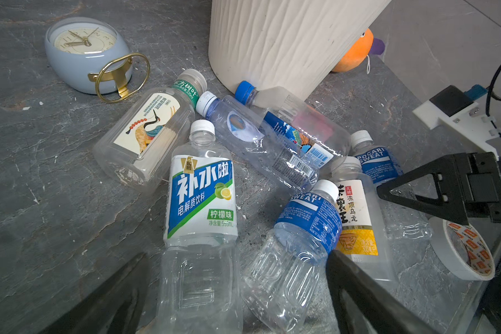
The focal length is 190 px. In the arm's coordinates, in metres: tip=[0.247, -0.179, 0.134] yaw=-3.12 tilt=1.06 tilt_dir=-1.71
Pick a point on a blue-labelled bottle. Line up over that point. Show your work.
Blue-labelled bottle: pixel (248, 136)
Where the gripper would land: (216, 273)
Gap right in the image ≈ 0.033 m
Gap up in the image ≈ 0.138 m
Image right, in the arm's axes = (cos(yaw), sin(yaw)) = (cos(-3.12), sin(-3.12)) = (-1.000, -0.022)
Image up, in the arm's axes = (-sin(yaw), cos(yaw)) = (0.022, -1.000)
Move = gap right · image right + gap up · image up = 0.033 · (-1.000, -0.022) + 0.138 · (0.022, -1.000) = (-0.030, -0.139) m
Goal = tip + move = (0.247, -0.179) + (-0.030, -0.139) = (0.217, -0.318) m
Distance to move = √((-0.030)² + (-0.139)²) = 0.142 m
Lined up before the move (within 0.02 m)? 0.142 ≥ 0.02, so no
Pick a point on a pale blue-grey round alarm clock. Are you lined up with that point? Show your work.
Pale blue-grey round alarm clock: pixel (84, 43)
Where the gripper would land: (216, 273)
Gap right in the image ≈ -0.172 m
Gap up in the image ≈ 0.224 m
Image right, in the arm's axes = (cos(yaw), sin(yaw)) = (cos(-3.12), sin(-3.12)) = (-1.000, -0.022)
Image up, in the arm's axes = (-sin(yaw), cos(yaw)) = (0.022, -1.000)
Move = gap right · image right + gap up · image up = -0.172 · (-1.000, -0.022) + 0.224 · (0.022, -1.000) = (0.177, -0.220) m
Goal = tip + move = (0.247, -0.179) + (0.177, -0.220) = (0.424, -0.399) m
Distance to move = √(0.177² + (-0.220)²) = 0.282 m
Lined up (within 0.02 m)? 0.282 ≥ 0.02, so no
